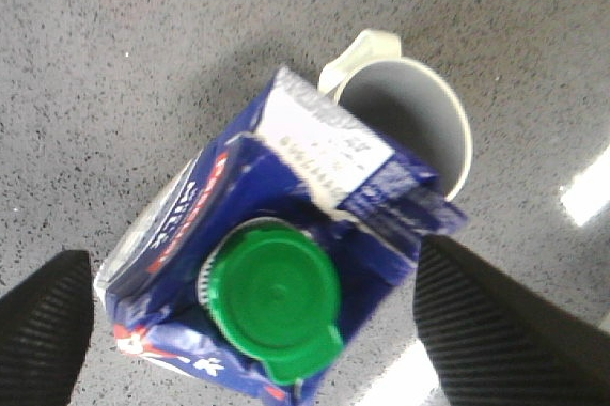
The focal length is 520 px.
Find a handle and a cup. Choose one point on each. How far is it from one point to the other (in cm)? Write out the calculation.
Handle: at (373, 45), depth: about 28.0 cm
Cup: at (386, 88), depth: about 29.3 cm
Difference across the image: about 2.3 cm
Depth difference = 29.3 - 28.0 = 1.3 cm
Distance = sqrt(difference across the image^2 + depth difference^2) = sqrt(2.3^2 + 1.3^2) = 2.6 cm
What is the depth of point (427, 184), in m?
0.134
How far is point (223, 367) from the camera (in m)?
0.129
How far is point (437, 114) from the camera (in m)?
0.284
